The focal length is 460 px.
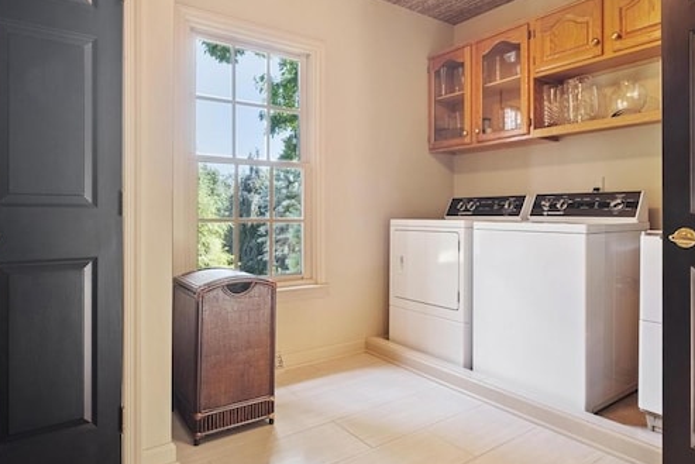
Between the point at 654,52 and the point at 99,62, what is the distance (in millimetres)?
2805

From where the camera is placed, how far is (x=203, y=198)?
278 centimetres

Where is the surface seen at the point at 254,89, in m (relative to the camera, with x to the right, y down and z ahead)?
(-0.61, -0.94, 2.97)

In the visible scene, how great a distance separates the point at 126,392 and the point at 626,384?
2.52 meters

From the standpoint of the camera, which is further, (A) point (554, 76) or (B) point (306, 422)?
(A) point (554, 76)

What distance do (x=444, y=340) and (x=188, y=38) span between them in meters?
2.45

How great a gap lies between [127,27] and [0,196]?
31.0 inches

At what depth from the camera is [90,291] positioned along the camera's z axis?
1.75 meters

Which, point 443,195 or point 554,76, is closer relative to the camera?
point 554,76

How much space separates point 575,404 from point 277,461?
4.94ft

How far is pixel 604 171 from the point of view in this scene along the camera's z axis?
2.97 meters

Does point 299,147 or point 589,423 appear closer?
point 589,423

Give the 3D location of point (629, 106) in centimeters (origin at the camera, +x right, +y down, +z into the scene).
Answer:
(168, -75, 271)

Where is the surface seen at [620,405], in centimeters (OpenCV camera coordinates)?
(145, 92, 246)

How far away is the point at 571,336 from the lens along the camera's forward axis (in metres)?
2.36

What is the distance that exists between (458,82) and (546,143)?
82 centimetres

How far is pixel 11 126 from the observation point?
62.1 inches

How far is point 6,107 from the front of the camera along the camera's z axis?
1565 millimetres

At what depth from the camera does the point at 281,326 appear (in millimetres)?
3059

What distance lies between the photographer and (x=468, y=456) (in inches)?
79.8

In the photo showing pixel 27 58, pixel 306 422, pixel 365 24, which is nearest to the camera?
pixel 27 58

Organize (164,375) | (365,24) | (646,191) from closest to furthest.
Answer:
1. (164,375)
2. (646,191)
3. (365,24)

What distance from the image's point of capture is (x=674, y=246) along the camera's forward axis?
1724 mm
